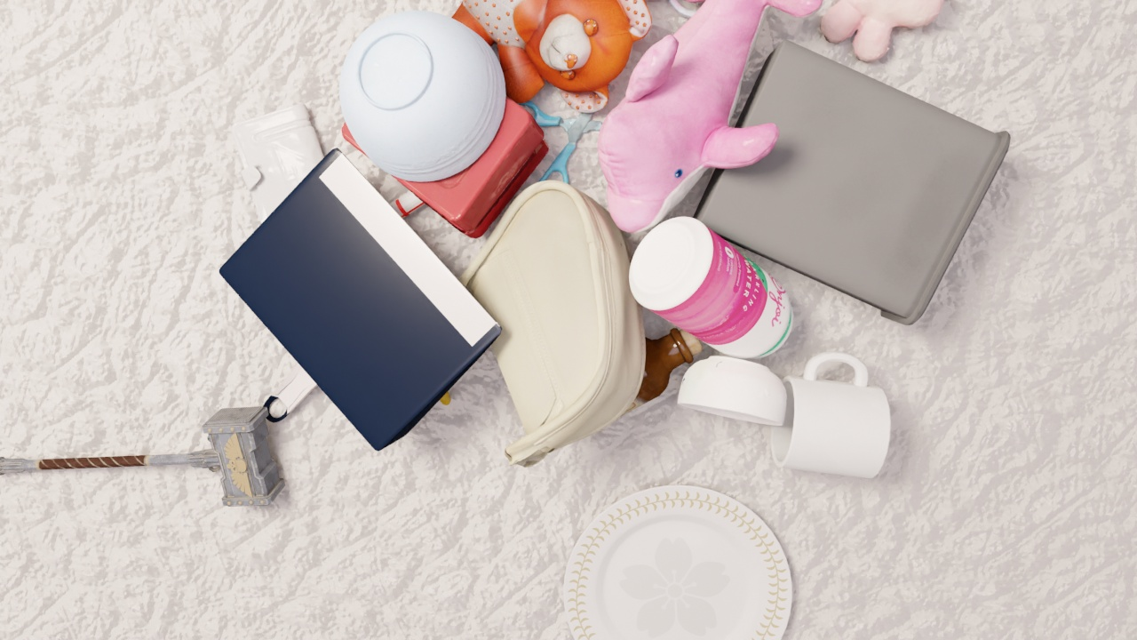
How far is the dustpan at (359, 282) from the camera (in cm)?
81.0
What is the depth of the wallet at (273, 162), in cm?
82.0
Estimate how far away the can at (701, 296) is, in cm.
75.6
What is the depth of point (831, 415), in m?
0.758
